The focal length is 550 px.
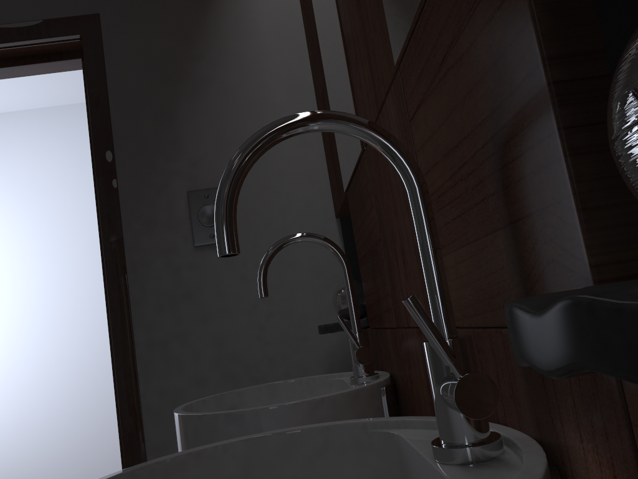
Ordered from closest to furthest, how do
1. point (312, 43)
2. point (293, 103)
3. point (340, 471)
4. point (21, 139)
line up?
point (340, 471)
point (312, 43)
point (293, 103)
point (21, 139)

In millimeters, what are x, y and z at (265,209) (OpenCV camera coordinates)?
(-156, -86, 1597)

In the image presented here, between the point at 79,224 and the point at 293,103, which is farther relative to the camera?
the point at 79,224

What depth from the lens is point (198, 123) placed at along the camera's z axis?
1629mm

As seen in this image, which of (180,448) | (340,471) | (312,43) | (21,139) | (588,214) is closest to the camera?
(588,214)

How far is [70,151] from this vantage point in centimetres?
321

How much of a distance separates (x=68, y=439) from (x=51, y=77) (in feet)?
6.32

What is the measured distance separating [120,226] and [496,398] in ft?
4.46

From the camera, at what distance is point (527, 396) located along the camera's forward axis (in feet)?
1.42

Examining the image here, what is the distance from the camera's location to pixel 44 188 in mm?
3164

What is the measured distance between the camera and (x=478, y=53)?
1.42 feet

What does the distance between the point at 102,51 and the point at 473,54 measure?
1487 millimetres

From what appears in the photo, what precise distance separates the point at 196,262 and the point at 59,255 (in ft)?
6.25

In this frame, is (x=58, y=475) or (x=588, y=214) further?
(x=58, y=475)

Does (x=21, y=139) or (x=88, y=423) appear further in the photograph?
(x=21, y=139)

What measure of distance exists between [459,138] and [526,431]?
0.84 feet

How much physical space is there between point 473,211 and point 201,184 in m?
1.21

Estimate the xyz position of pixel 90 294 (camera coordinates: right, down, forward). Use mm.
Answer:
(-1278, 308, 3084)

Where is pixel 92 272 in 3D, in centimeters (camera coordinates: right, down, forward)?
(-127, 18, 310)

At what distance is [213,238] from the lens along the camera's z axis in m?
1.56

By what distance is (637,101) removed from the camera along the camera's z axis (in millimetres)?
170

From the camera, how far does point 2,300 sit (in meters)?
3.05

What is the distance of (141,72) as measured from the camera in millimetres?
1645
